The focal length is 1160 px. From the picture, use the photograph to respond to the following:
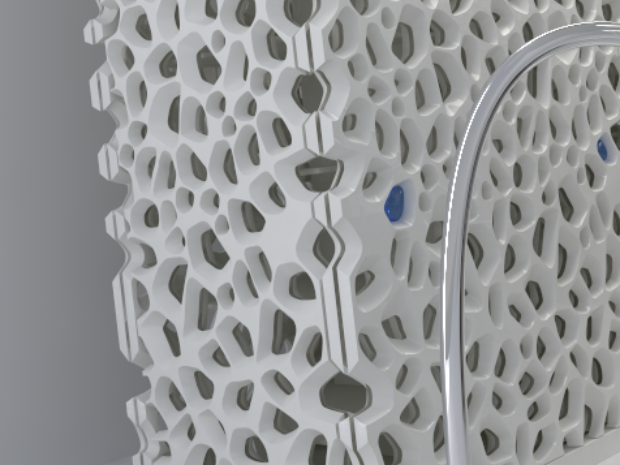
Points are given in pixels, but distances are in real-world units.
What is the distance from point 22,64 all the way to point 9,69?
3.1 inches

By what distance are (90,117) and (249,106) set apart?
1.89m

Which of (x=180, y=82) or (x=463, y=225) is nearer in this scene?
(x=463, y=225)

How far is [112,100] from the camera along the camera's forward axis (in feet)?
14.9

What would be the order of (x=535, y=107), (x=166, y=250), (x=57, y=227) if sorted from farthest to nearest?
(x=57, y=227) → (x=535, y=107) → (x=166, y=250)

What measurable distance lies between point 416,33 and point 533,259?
1.06 meters

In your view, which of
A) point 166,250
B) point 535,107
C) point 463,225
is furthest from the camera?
point 535,107

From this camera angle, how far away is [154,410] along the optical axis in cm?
463

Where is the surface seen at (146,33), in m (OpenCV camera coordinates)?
(-0.67, -0.82, 4.70)

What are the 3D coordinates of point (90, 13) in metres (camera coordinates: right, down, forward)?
(-1.13, -1.12, 5.87)

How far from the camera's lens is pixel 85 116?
19.1ft

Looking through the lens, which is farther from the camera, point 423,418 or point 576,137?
point 576,137

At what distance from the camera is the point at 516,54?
2.77 metres

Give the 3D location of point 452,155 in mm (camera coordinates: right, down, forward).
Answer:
(524, -284, 4255)

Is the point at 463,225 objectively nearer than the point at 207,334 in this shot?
Yes

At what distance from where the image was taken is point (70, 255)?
5725 mm

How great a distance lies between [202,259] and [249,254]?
279 millimetres

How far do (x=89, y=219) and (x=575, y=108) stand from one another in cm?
245

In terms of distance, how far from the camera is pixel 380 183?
399 centimetres

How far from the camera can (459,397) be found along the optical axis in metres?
2.77

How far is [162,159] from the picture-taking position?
4373 millimetres

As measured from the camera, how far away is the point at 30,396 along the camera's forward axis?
5526 mm

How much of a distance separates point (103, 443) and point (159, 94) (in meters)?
2.22
